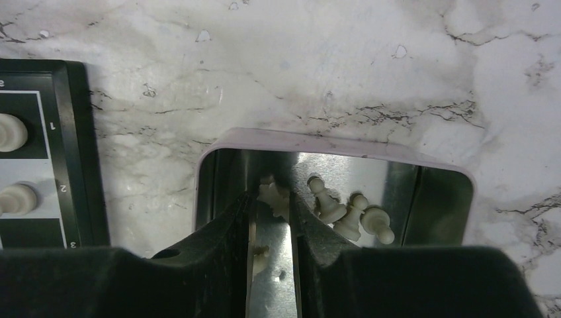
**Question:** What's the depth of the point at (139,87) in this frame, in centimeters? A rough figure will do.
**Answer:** ~15 centimeters.

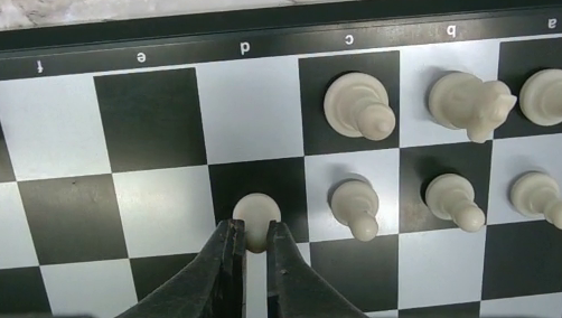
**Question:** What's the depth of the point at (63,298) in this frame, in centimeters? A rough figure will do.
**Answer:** ~17 centimeters.

